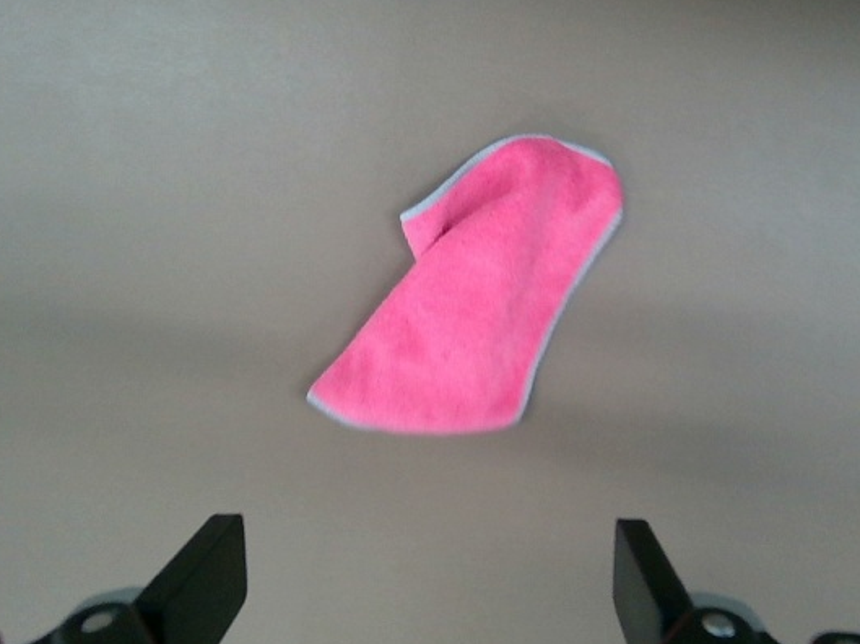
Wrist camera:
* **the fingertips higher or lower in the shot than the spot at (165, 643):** higher
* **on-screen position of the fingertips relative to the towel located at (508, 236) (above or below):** below
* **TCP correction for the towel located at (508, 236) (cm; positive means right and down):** [3.3, -7.4]
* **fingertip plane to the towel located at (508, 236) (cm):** 25.4
